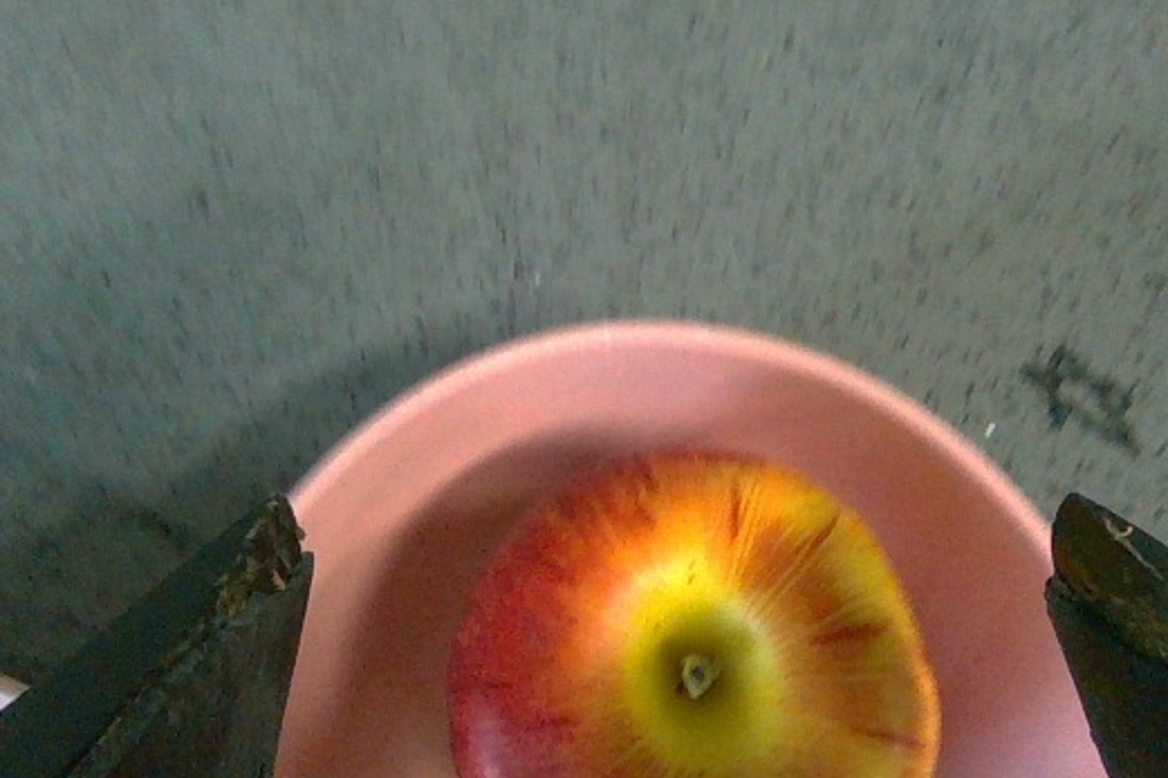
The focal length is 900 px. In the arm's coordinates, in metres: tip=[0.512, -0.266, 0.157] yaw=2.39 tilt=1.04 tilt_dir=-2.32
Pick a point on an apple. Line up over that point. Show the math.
Apple: at (693, 664)
Where the gripper would land: (642, 555)
Error right in the picture ≈ 0.007 m
Error up in the picture ≈ -0.014 m
Picture right, in the arm's axes = (cos(yaw), sin(yaw)) = (cos(2.39), sin(2.39)) = (-0.731, 0.683)
Picture up, in the arm's axes = (-sin(yaw), cos(yaw)) = (-0.683, -0.731)
Move = error right × picture right + error up × picture up = 0.007 × (-0.731, 0.683) + (-0.014) × (-0.683, -0.731) = (0.004, 0.015) m
New position = tip + move = (0.512, -0.266) + (0.004, 0.015) = (0.516, -0.251) m
Distance to move = √(0.004² + 0.015²) = 0.016 m
Lined up before moving (within 0.02 m)? 0.016 < 0.02, so yes
